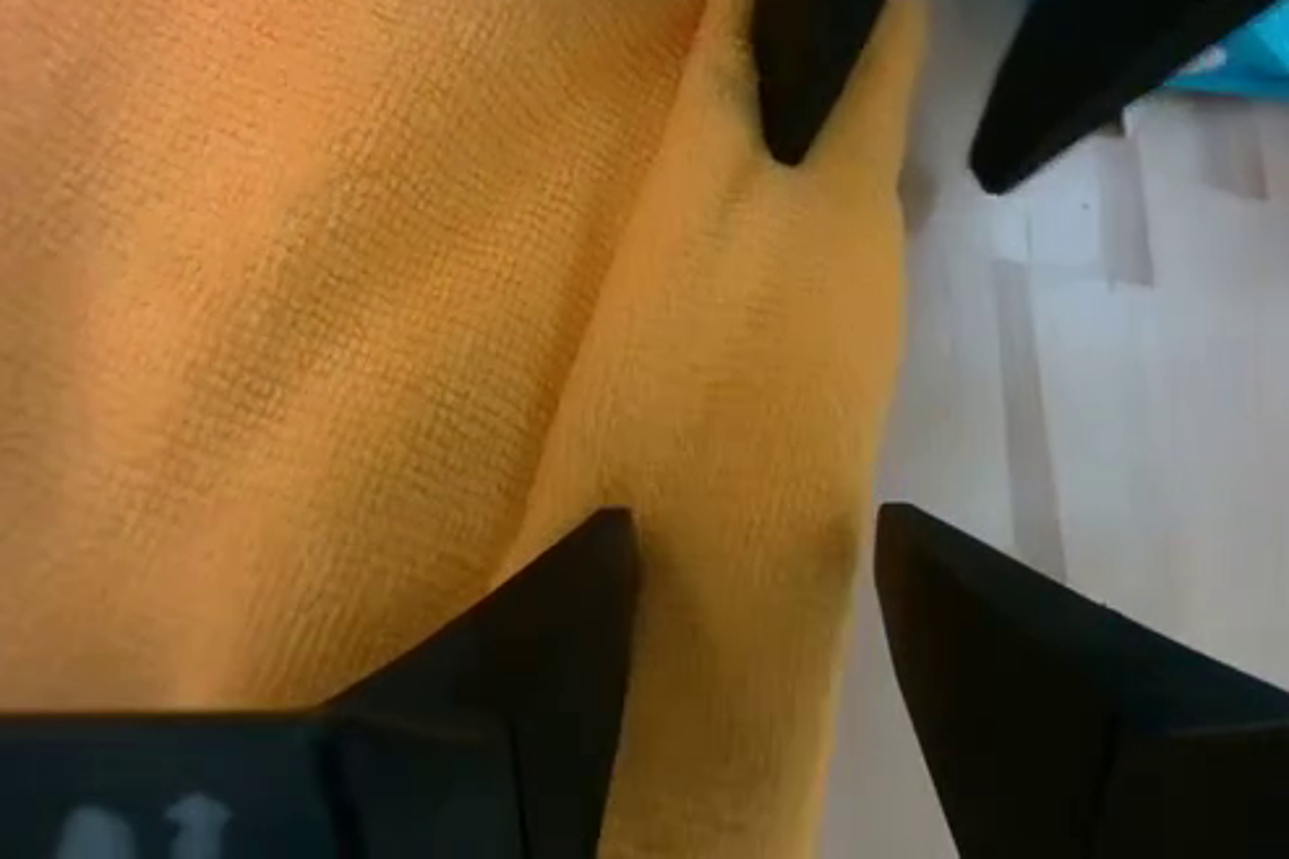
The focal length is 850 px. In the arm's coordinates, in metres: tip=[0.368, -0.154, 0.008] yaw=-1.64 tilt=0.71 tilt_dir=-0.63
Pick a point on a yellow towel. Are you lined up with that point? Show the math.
Yellow towel: pixel (340, 272)
Going straight down, the gripper lands at: (728, 546)
Offset right in the image ≈ -0.052 m
Offset up in the image ≈ 0.036 m
Image right, in the arm's axes = (cos(yaw), sin(yaw)) = (cos(-1.64), sin(-1.64)) = (-0.069, -0.998)
Image up, in the arm's axes = (-sin(yaw), cos(yaw)) = (0.998, -0.069)
Move = offset right · image right + offset up · image up = -0.052 · (-0.069, -0.998) + 0.036 · (0.998, -0.069) = (0.040, 0.049) m
Goal = tip + move = (0.368, -0.154) + (0.040, 0.049) = (0.408, -0.105) m
Distance to move = √(0.040² + 0.049²) = 0.063 m
Lined up (within 0.02 m)? 0.063 ≥ 0.02, so no
